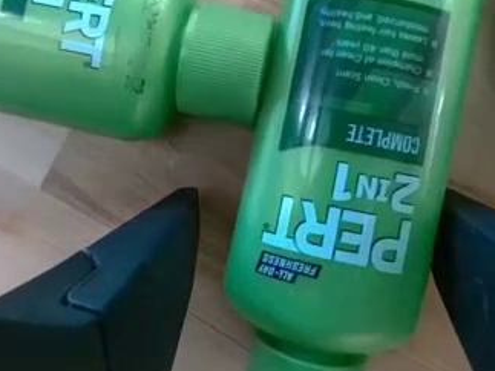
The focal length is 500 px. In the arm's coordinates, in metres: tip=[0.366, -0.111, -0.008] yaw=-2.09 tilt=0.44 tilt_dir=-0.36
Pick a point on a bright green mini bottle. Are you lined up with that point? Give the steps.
Bright green mini bottle: pixel (359, 118)
Spot straight below the gripper: (319, 201)
Error right in the picture ≈ 0.007 m
Error up in the picture ≈ 0.016 m
Picture right, in the arm's axes = (cos(yaw), sin(yaw)) = (cos(-2.09), sin(-2.09)) = (-0.496, -0.868)
Picture up, in the arm's axes = (-sin(yaw), cos(yaw)) = (0.868, -0.496)
Move = error right * picture right + error up * picture up = 0.007 * (-0.496, -0.868) + 0.016 * (0.868, -0.496) = (0.010, -0.014) m
Target = tip + move = (0.366, -0.111) + (0.010, -0.014) = (0.376, -0.125) m
Distance to move = sqrt(0.010^2 + (-0.014)^2) = 0.017 m
Lined up (within 0.02 m)? 0.017 < 0.02, so yes
